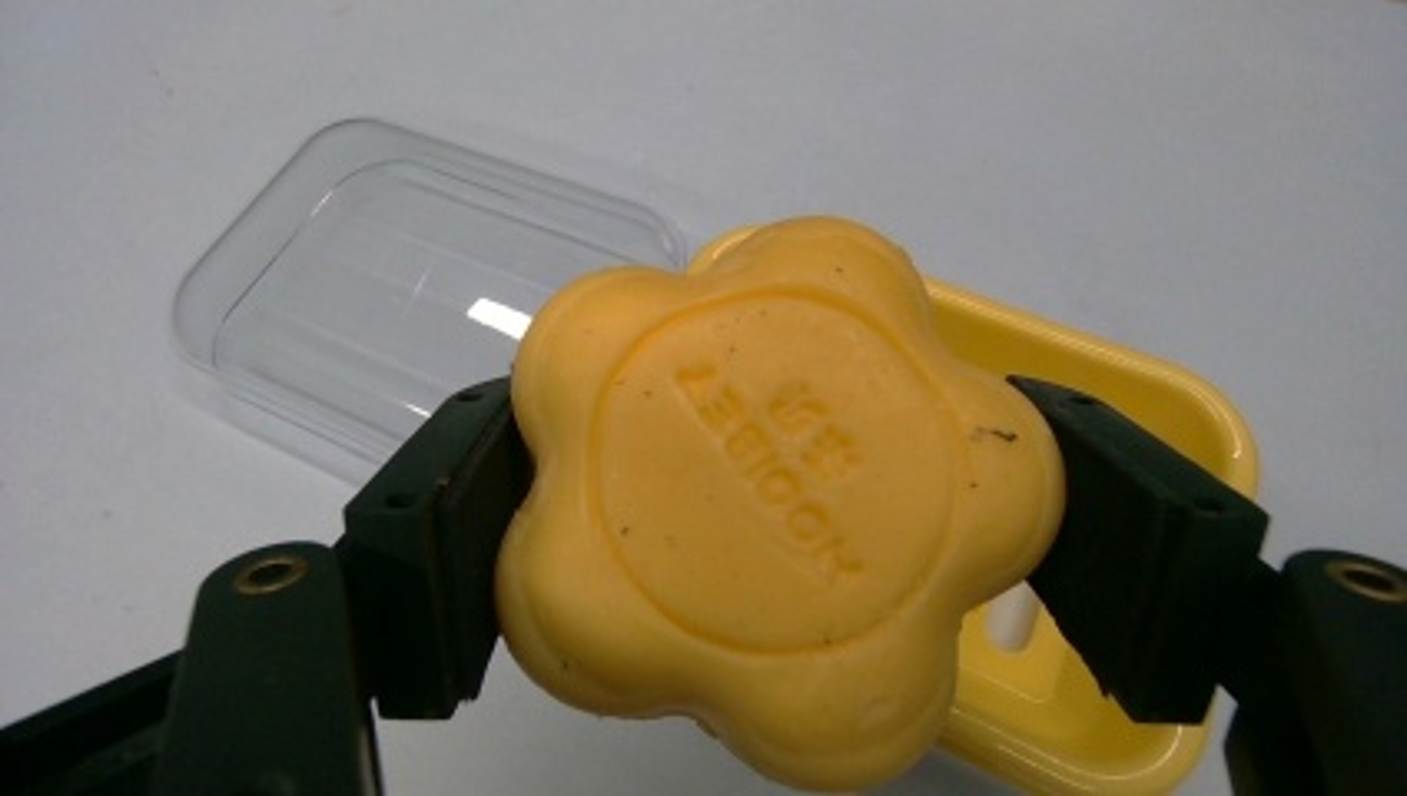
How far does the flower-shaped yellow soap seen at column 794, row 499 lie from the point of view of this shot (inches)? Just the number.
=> 3
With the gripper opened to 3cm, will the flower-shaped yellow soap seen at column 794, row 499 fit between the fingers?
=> No
